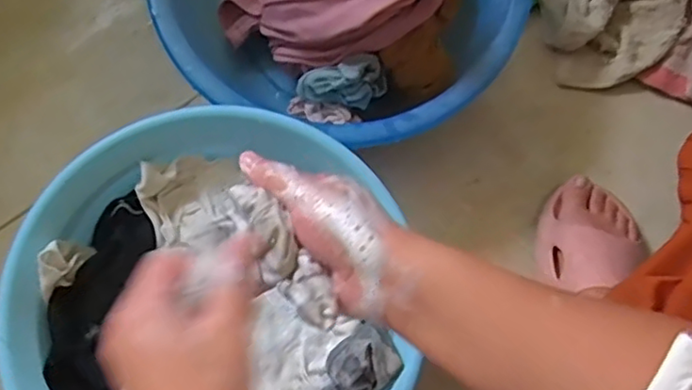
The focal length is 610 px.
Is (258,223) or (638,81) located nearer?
(258,223)

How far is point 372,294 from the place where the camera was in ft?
1.080

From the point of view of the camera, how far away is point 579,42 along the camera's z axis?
0.694m

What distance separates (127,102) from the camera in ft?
2.313

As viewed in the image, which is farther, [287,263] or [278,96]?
[278,96]

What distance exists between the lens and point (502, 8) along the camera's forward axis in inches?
23.90

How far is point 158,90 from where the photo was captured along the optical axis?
0.705 m

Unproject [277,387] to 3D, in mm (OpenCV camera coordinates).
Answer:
(-58, 163, 519)

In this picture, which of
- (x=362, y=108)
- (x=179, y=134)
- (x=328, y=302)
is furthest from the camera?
(x=362, y=108)

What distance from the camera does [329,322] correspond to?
33.3 centimetres

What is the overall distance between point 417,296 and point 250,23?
438 millimetres

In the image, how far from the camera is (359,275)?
32.9 centimetres

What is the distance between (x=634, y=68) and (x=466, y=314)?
1.702 ft

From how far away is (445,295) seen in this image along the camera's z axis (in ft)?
1.026

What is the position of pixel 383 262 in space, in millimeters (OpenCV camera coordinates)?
(20, 35, 322)

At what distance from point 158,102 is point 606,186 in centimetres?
52.0

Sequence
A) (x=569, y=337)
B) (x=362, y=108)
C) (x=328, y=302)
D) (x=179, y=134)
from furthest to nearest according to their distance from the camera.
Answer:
(x=362, y=108), (x=179, y=134), (x=328, y=302), (x=569, y=337)

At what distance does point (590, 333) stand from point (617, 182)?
45.5 cm

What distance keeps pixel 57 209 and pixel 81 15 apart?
1.040 feet

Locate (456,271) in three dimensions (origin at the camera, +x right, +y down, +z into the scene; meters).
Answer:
(0.056, 0.039, 0.314)

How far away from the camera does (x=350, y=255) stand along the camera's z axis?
1.072 feet

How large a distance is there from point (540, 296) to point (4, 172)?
608mm
